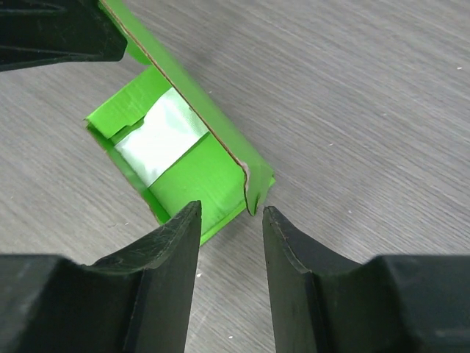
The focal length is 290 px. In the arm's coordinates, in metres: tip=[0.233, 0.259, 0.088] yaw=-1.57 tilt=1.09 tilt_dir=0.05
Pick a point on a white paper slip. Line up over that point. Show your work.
White paper slip: at (172, 128)
Where the gripper would land: (241, 219)
Offset right in the image ≈ -0.056 m
Offset up in the image ≈ 0.072 m
Image right, in the arm's axes = (cos(yaw), sin(yaw)) = (cos(-1.57), sin(-1.57)) = (0.001, -1.000)
Image up, in the arm's axes = (-sin(yaw), cos(yaw)) = (1.000, 0.001)
Move = offset right × image right + offset up × image up = -0.056 × (0.001, -1.000) + 0.072 × (1.000, 0.001) = (0.072, 0.056) m
Goal = tip + move = (0.233, 0.259) + (0.072, 0.056) = (0.305, 0.315) m
Length of the move = √(0.072² + 0.056²) = 0.091 m
Lined up before the move (within 0.02 m)? 0.091 ≥ 0.02, so no
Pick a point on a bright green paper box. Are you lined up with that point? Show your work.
Bright green paper box: at (221, 172)
Where the gripper would land: (241, 219)
Offset right in the image ≈ -0.016 m
Offset up in the image ≈ 0.036 m
Image right, in the arm's axes = (cos(yaw), sin(yaw)) = (cos(-1.57), sin(-1.57)) = (0.001, -1.000)
Image up, in the arm's axes = (-sin(yaw), cos(yaw)) = (1.000, 0.001)
Move = offset right × image right + offset up × image up = -0.016 × (0.001, -1.000) + 0.036 × (1.000, 0.001) = (0.036, 0.016) m
Goal = tip + move = (0.233, 0.259) + (0.036, 0.016) = (0.269, 0.275) m
Length of the move = √(0.036² + 0.016²) = 0.039 m
Lined up (within 0.02 m)? 0.039 ≥ 0.02, so no
